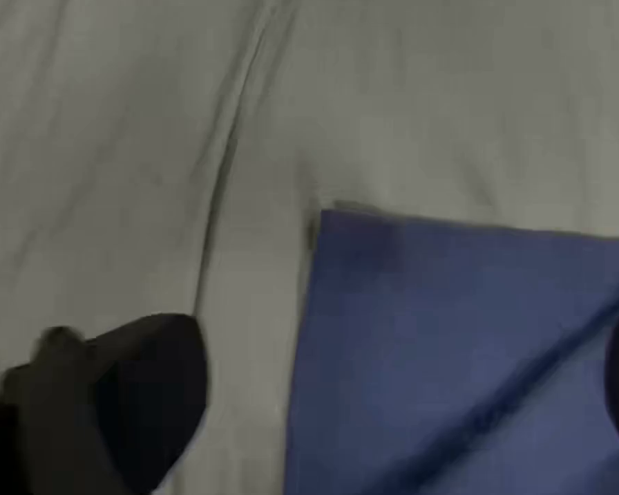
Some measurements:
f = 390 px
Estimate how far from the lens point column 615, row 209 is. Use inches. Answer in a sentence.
Point column 615, row 209 has a depth from the camera of 7.8in.
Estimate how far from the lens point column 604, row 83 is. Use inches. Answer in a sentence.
Point column 604, row 83 has a depth from the camera of 8.4in.
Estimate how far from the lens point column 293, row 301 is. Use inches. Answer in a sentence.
Point column 293, row 301 has a depth from the camera of 7.6in.
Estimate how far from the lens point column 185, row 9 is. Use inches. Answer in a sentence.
Point column 185, row 9 has a depth from the camera of 8.7in.
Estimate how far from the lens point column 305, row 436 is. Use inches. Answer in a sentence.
Point column 305, row 436 has a depth from the camera of 7.2in.
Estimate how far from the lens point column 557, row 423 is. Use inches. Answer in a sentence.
Point column 557, row 423 has a depth from the camera of 7.0in.
